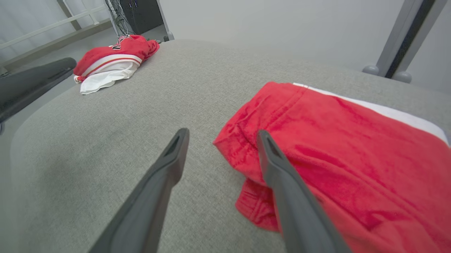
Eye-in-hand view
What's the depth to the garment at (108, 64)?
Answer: 346 mm.
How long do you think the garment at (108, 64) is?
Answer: 219 mm.
